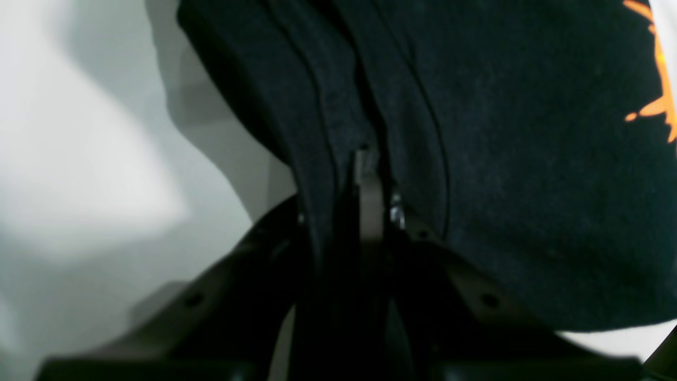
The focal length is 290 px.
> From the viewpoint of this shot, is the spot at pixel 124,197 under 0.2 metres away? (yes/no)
yes
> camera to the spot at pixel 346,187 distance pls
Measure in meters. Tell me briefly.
Estimated at 0.100 metres.
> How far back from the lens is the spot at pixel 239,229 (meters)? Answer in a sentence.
It's roughly 0.129 metres from the lens.
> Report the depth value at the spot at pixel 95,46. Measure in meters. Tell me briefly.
0.117 metres, roughly.
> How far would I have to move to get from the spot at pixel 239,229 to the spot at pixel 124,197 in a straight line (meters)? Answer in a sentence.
It's about 0.048 metres.
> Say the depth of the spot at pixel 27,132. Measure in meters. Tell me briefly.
0.111 metres, roughly.
